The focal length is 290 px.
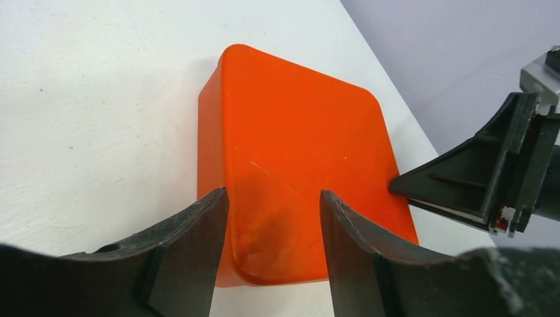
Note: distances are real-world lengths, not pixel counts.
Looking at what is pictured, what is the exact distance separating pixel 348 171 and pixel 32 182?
22.1 cm

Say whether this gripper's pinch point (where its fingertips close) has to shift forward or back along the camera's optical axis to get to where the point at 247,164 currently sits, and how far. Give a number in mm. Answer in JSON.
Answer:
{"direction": "forward", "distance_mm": 44}

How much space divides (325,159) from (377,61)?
0.38 metres

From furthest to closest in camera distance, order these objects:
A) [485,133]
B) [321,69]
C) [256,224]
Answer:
[321,69]
[485,133]
[256,224]

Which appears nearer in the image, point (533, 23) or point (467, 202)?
point (467, 202)

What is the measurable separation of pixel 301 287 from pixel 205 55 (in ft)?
0.80

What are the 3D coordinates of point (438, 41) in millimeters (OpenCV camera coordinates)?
(270, -210, 496)

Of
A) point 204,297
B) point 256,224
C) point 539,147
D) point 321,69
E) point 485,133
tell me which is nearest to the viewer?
point 204,297

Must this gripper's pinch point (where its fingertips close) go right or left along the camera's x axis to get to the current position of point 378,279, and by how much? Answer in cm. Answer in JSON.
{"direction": "right", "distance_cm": 2.4}

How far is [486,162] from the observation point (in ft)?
0.73

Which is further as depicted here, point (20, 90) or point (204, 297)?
point (20, 90)

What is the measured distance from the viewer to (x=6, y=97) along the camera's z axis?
18.3 cm

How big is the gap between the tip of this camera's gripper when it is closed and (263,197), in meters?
0.04

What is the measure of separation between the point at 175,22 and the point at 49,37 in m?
0.11

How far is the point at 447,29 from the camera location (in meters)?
0.48

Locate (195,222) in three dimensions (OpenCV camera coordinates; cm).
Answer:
(-2.9, 2.0, 9.5)

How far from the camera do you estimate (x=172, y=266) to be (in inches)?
2.95

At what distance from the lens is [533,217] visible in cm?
51.0

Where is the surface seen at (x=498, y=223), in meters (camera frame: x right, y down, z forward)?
(0.165, 0.047, 0.218)

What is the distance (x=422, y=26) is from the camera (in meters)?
0.50

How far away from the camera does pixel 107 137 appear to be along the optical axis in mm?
209

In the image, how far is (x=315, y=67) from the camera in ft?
1.34

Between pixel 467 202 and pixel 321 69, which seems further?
pixel 321 69

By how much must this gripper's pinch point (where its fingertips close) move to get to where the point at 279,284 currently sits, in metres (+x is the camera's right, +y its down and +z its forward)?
(0.002, 0.059, 0.025)

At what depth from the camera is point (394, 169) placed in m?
0.28

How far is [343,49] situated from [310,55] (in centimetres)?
10.0

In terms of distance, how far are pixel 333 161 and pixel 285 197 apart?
0.06m
